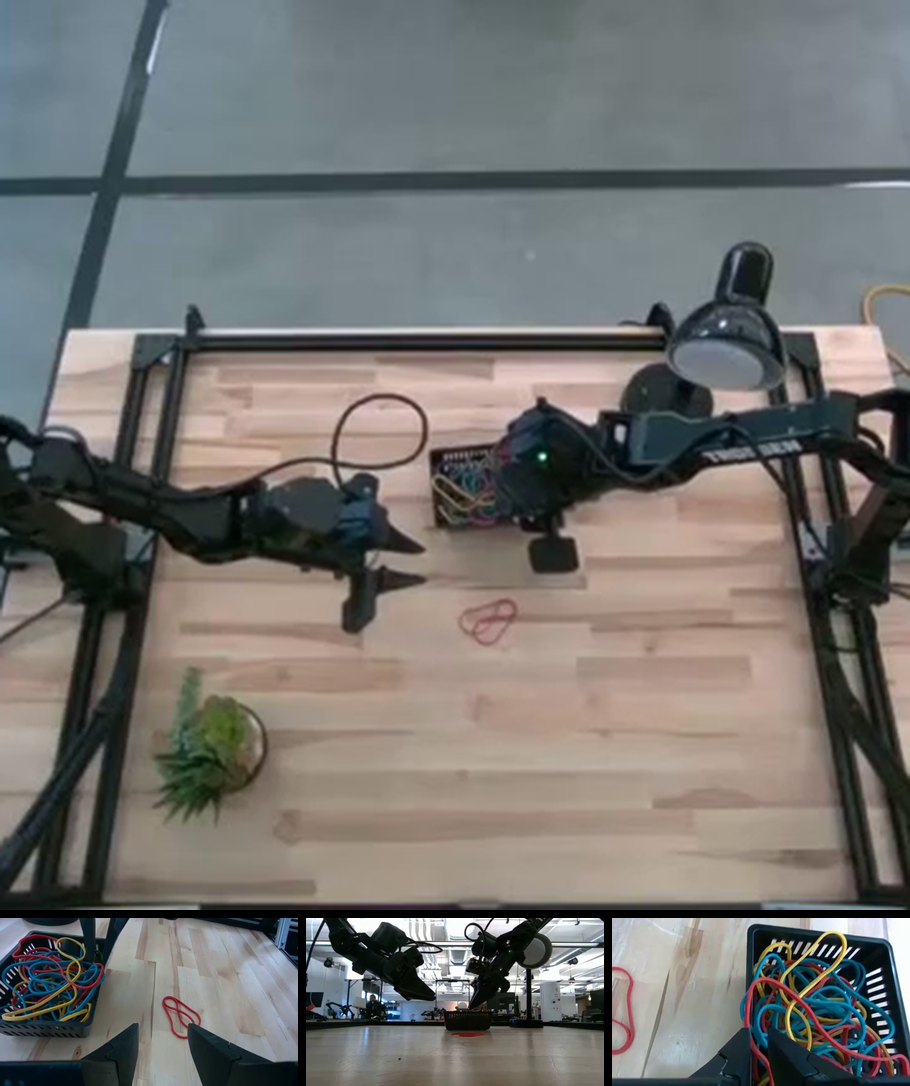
**What translation, sideways and vertical only, points the jaws at the bin at (882, 951) in centimetres?**
right by 9.7, then up by 4.1

**gripper pushed 4 cm where it points... still short of the bin at (882, 951)? Return a boolean.**
True

